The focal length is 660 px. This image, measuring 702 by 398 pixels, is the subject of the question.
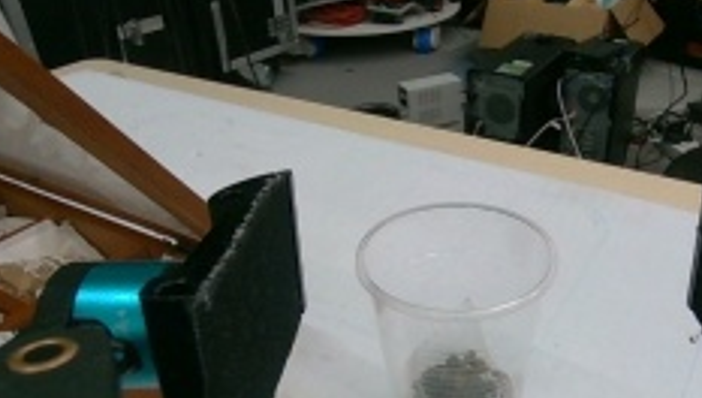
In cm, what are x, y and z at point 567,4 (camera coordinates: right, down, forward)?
(83.2, -74.3, 247.1)

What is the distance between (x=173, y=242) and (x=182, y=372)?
0.26 m

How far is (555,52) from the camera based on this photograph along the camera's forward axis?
1779 millimetres

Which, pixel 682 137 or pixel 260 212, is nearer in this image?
pixel 260 212

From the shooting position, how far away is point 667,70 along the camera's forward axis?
2593 millimetres

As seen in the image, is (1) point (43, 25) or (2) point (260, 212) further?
(1) point (43, 25)

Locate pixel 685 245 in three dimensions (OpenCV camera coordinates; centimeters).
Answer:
(20.4, 2.8, 37.5)

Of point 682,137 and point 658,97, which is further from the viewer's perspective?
point 658,97

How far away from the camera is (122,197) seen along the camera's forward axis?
0.30 m

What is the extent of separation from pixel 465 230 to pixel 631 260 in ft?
0.56

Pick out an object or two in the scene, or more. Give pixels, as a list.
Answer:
- clear cup (456, 336)

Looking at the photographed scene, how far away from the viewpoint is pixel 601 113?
1.73 m

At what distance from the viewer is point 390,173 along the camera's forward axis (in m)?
0.49

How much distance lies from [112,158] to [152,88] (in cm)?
46.2

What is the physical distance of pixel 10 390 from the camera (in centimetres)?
6.7

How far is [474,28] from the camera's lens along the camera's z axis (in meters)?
3.21

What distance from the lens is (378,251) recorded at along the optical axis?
242 mm

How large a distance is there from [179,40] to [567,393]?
1385mm
